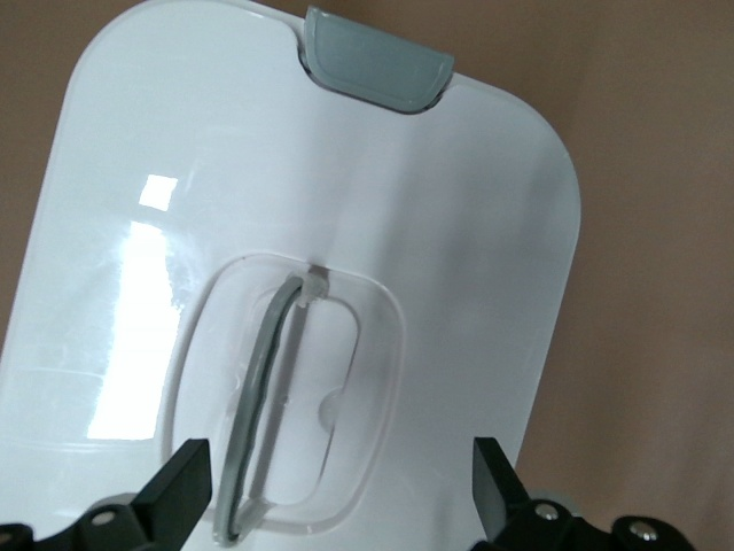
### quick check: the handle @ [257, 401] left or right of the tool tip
Left

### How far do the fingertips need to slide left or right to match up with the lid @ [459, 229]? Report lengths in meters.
0.057 meters to the right

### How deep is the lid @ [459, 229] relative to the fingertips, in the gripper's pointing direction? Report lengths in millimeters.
Around 79 millimeters

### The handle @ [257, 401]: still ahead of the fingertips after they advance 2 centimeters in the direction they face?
Yes

